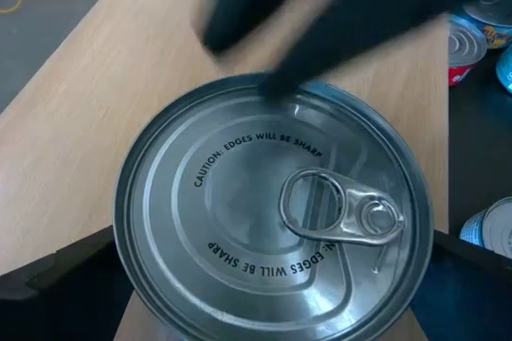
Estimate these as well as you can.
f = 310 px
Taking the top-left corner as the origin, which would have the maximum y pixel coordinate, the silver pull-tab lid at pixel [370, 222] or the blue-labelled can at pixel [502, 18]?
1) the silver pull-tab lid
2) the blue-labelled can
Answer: 1)
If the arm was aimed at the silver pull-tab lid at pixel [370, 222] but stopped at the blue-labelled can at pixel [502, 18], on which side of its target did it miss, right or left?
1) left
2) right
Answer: 2)
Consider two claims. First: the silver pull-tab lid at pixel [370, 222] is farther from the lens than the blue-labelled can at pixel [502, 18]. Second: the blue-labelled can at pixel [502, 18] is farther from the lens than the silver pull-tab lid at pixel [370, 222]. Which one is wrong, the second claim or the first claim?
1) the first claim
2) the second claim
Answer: 1)
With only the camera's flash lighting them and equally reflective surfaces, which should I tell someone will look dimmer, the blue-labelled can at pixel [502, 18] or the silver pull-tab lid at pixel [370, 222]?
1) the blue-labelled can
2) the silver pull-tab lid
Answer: 1)
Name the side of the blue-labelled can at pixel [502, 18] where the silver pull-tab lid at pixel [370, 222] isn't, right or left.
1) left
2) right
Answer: 2)
